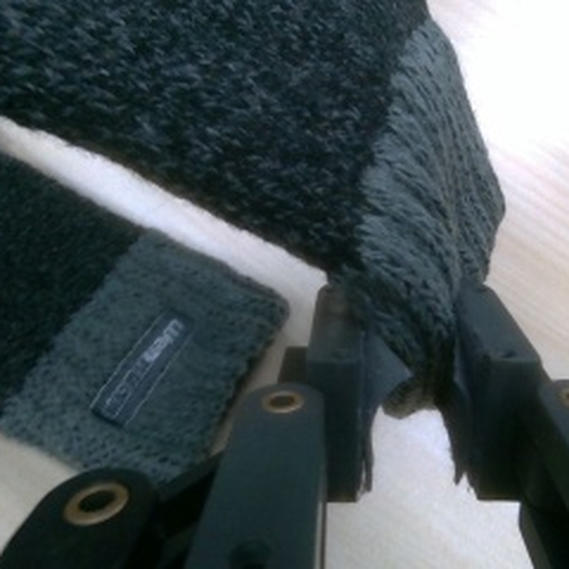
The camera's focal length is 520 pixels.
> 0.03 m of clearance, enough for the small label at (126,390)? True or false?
true
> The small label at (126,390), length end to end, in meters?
~0.039 m
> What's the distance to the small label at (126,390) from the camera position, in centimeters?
~16.4 cm
